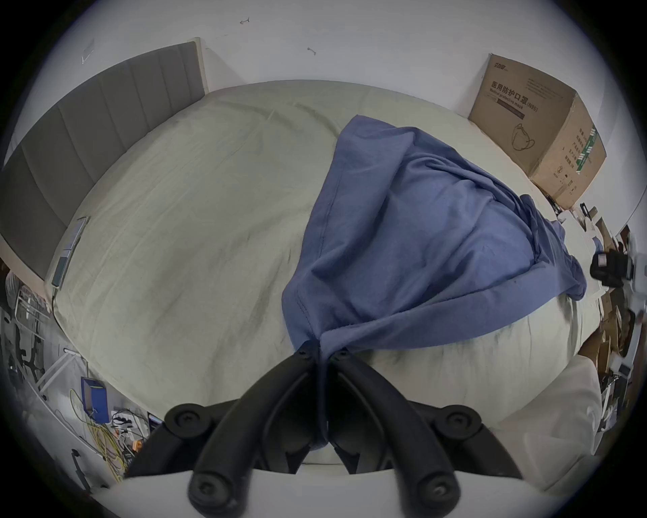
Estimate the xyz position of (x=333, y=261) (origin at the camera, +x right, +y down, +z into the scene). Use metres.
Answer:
(0.007, 0.001, 0.145)

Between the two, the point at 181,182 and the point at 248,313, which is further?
the point at 181,182

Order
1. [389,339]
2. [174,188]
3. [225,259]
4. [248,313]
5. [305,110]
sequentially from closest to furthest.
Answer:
1. [389,339]
2. [248,313]
3. [225,259]
4. [174,188]
5. [305,110]

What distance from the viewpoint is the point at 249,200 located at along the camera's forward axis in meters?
0.20

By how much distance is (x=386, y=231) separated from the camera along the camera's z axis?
0.17 meters

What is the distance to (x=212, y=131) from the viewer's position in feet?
1.01

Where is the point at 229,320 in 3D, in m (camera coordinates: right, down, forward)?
(-0.072, 0.047, 0.131)

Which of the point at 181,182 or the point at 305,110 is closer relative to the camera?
the point at 181,182

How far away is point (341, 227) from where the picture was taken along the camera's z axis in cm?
16.6

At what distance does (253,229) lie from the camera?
0.578 feet

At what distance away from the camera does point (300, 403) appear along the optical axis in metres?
0.07

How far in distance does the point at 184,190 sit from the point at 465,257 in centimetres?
35.5

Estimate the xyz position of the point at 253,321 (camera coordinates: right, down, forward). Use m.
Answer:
(-0.053, 0.046, 0.132)

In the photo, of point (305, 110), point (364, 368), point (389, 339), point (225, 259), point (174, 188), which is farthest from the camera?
point (305, 110)

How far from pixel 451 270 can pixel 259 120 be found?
43.5 centimetres

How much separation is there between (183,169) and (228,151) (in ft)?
0.27

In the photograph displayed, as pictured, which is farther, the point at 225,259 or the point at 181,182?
the point at 181,182

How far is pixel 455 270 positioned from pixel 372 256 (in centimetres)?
8.7

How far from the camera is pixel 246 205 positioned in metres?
0.19

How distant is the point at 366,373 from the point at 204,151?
1.256 ft

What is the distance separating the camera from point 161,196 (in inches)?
7.97

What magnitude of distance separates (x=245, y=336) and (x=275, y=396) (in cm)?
7.9

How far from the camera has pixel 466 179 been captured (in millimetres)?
240
